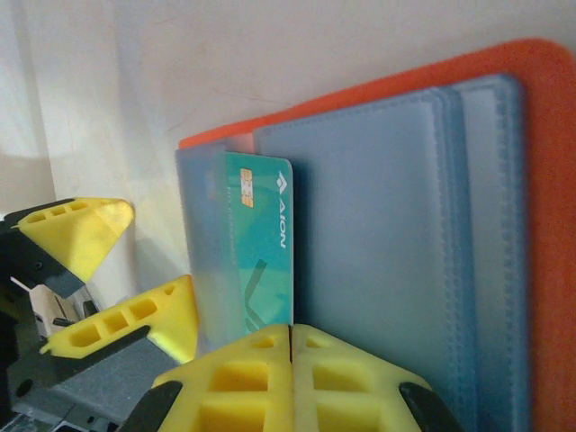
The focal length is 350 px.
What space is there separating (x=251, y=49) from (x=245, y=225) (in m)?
0.056

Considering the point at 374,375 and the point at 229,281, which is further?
the point at 229,281

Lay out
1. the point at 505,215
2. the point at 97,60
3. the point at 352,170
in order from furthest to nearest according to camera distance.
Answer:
the point at 97,60 > the point at 352,170 > the point at 505,215

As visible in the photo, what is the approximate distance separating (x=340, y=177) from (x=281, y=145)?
0.024 meters

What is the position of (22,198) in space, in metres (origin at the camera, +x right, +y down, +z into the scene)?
(-0.428, -0.029, 0.567)

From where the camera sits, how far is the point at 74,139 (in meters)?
0.361

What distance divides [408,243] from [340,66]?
0.045 meters

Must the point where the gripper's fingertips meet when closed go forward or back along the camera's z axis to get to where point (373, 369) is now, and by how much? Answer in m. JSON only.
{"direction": "back", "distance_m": 0.025}

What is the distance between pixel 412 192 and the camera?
0.229 feet

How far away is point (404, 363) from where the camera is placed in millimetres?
77

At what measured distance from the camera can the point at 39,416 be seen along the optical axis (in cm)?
12.6

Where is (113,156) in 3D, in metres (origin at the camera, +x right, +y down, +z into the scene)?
(-0.126, -0.044, 0.257)

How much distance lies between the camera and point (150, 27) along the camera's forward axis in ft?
0.548

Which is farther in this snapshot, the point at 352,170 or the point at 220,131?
the point at 220,131

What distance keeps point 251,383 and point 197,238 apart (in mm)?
89

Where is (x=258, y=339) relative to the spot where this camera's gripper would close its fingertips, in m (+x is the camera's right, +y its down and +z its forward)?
(-0.008, -0.005, -0.012)

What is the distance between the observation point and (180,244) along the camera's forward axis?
0.612 feet

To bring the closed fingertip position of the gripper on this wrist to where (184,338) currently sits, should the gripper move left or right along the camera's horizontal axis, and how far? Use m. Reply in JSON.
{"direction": "left", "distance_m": 0.046}

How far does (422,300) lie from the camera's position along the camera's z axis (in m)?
0.072

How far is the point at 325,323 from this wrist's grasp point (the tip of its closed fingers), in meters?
0.010

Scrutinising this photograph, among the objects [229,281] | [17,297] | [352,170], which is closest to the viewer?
[352,170]

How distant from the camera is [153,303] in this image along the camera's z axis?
0.155m

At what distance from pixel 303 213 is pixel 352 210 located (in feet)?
0.058

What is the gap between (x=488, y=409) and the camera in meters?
0.067

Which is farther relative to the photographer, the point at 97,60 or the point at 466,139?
the point at 97,60

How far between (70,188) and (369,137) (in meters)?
0.463

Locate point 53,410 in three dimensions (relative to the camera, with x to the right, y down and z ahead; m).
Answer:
(-0.085, 0.071, 0.129)
